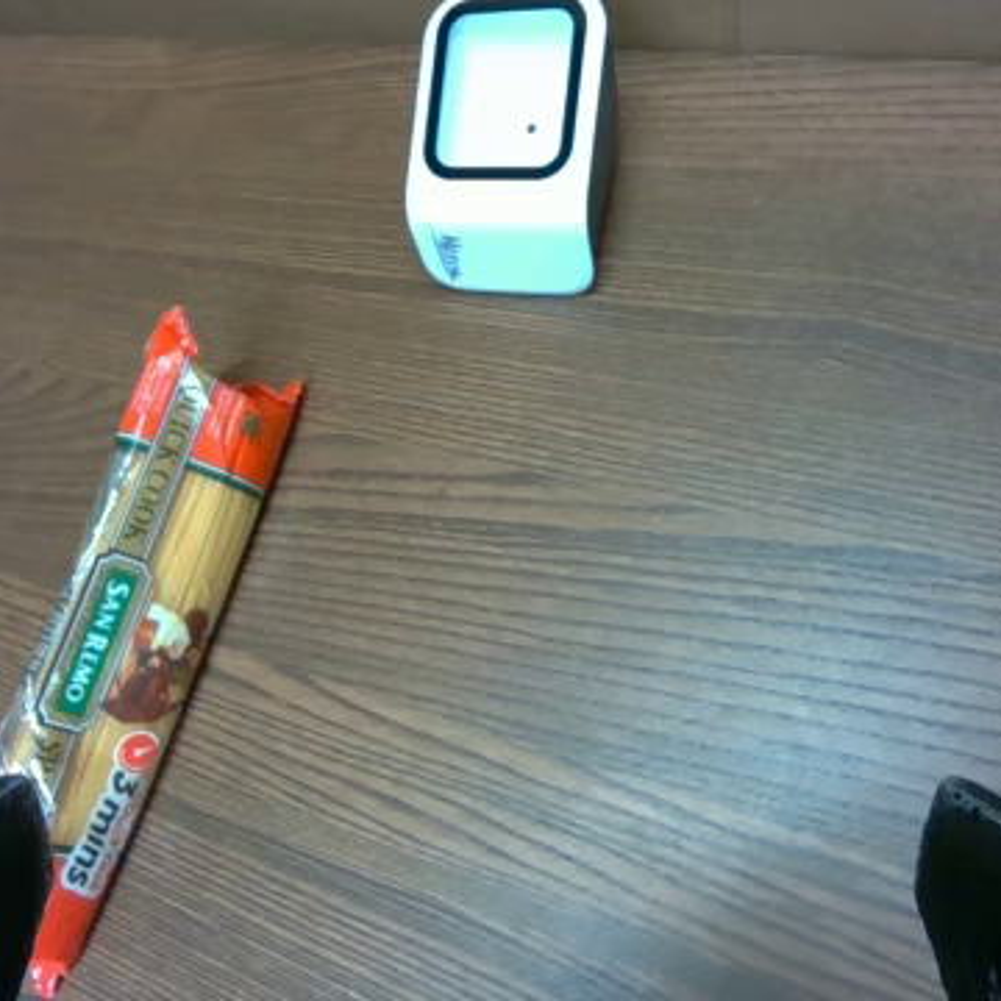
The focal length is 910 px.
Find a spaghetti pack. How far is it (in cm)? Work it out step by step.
Location: (87, 727)
Endpoints: (47, 626), (191, 686)
Size in the image = √((191 − 47)² + (686 − 626)²) = 156 px
Real size ≈ 7.0 cm
Distance = focal length × real size ÷ size in the image = 910 × 7.0 ÷ 156 = 40.8 cm
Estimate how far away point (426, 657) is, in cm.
41.2
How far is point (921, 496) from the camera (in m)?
0.38
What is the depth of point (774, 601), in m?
0.38
